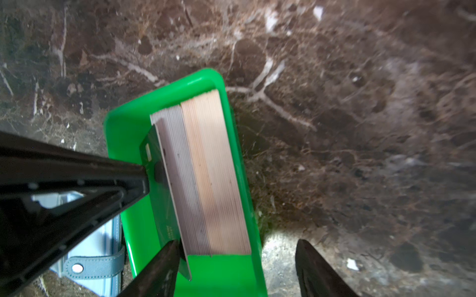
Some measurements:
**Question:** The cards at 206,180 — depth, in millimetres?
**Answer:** 93

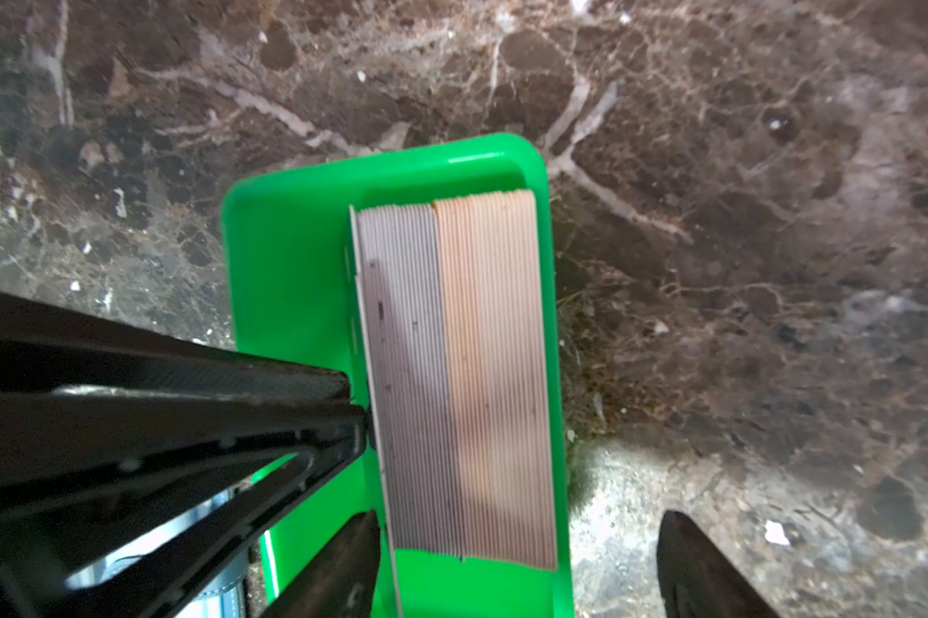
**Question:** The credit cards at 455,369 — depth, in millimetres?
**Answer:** 98

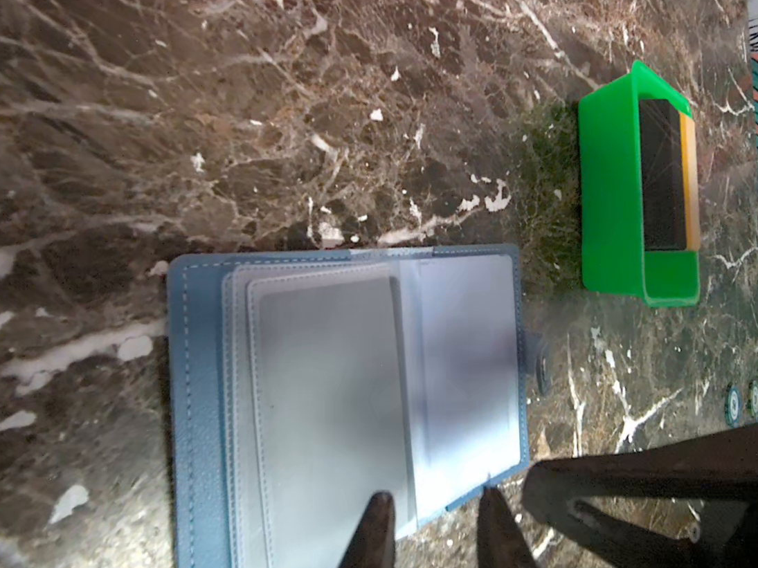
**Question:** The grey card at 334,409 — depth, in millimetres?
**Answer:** 157

